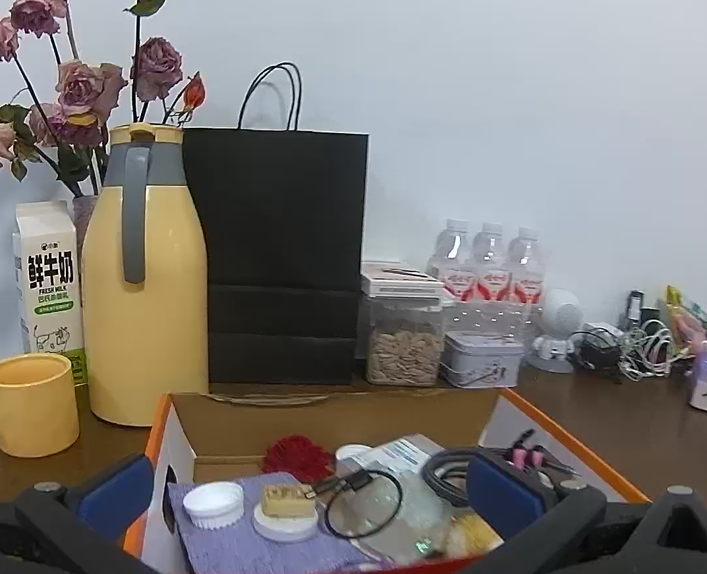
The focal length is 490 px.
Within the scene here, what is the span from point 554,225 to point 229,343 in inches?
22.31

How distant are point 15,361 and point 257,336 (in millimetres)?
301

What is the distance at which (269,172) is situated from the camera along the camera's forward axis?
0.598m

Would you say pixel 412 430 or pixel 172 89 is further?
pixel 172 89

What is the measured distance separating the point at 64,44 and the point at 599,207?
0.930 m

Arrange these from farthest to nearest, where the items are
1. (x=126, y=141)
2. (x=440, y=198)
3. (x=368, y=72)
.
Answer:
(x=440, y=198) → (x=368, y=72) → (x=126, y=141)

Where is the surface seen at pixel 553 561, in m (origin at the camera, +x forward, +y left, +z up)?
(0.069, -0.035, -0.045)

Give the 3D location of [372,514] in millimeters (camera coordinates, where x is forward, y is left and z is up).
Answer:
(287, -14, -142)

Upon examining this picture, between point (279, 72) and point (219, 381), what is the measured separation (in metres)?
0.446

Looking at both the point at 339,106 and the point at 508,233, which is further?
the point at 508,233

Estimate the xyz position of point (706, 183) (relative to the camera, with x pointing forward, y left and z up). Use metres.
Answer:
(0.840, -0.757, 0.239)

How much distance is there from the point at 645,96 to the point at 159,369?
0.948 meters

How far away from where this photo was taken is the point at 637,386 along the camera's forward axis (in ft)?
2.349

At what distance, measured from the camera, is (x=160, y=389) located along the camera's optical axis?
1.538 ft

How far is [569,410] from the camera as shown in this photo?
1.992 feet

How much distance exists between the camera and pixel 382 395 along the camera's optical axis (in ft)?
1.463

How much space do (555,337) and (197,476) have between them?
623 mm

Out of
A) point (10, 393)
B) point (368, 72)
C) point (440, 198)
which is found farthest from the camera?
point (440, 198)

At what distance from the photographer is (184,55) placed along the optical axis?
638mm

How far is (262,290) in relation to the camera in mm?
613

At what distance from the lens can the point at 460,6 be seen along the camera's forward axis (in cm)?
69.6

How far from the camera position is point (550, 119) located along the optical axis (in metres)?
0.759

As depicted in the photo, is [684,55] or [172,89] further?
[684,55]
